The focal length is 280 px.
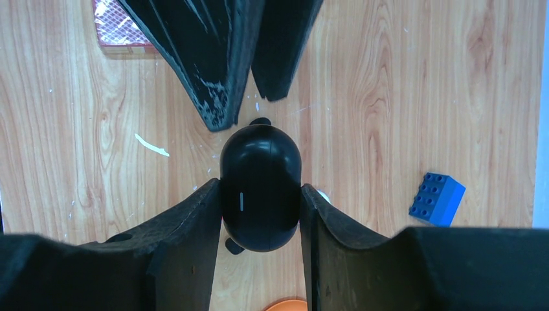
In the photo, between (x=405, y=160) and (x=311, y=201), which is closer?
(x=311, y=201)

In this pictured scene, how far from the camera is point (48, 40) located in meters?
0.216

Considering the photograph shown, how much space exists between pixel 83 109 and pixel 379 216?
336mm

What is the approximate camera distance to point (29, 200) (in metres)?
0.219

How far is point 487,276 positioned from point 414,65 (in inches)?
14.98

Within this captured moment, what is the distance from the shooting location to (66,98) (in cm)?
22.3

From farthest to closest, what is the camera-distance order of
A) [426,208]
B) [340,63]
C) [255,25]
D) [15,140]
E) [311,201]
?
[426,208], [340,63], [15,140], [311,201], [255,25]

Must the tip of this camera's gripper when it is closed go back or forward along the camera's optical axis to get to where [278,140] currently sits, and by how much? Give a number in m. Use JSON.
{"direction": "back", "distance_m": 0.022}

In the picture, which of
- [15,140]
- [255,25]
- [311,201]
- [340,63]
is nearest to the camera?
[255,25]

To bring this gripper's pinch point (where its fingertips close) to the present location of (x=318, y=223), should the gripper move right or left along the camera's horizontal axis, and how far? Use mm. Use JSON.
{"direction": "right", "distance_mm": 21}

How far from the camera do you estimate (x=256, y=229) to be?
0.133 meters

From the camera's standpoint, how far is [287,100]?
0.961 feet

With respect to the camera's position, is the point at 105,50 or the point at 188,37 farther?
the point at 105,50

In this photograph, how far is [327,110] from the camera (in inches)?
12.23

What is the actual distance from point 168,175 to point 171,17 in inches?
7.21

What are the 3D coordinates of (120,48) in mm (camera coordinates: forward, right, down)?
(220, -121, -84)

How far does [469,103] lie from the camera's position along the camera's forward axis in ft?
1.292

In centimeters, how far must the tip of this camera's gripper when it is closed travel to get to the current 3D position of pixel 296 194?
2.4

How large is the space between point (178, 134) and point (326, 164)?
16.3cm

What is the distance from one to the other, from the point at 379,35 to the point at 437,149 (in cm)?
17.5

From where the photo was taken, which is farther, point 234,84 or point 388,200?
point 388,200

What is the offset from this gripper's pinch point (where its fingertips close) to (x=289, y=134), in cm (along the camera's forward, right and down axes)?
(14.7, 2.4, -3.9)

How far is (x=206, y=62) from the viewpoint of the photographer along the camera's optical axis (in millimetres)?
97

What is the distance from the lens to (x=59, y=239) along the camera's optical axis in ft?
0.747

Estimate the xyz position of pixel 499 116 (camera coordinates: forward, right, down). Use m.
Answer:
(0.420, 0.348, -0.058)

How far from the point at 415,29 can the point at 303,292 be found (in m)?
0.349

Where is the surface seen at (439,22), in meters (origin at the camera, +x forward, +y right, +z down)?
(0.363, 0.222, -0.173)
